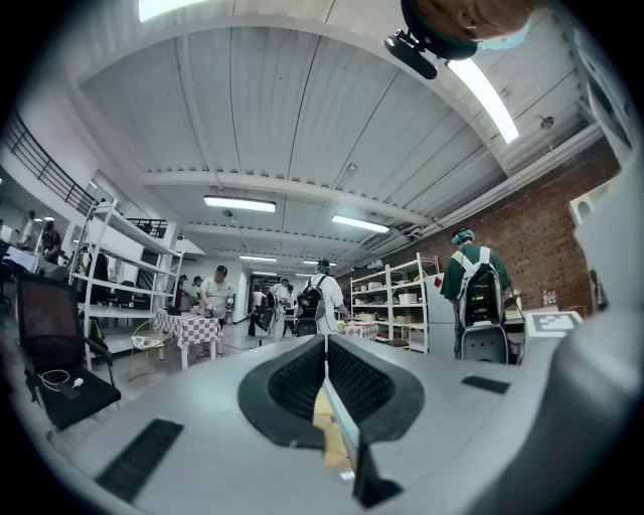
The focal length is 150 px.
Of pixel x=227, y=329 and pixel x=343, y=271, the one in front from the camera's view is pixel x=227, y=329.
Of pixel x=234, y=264 and pixel x=459, y=222, the one in front from the camera's view is pixel x=459, y=222.
Of pixel x=193, y=191 and pixel x=319, y=231, the one in front from the camera's view is pixel x=193, y=191.
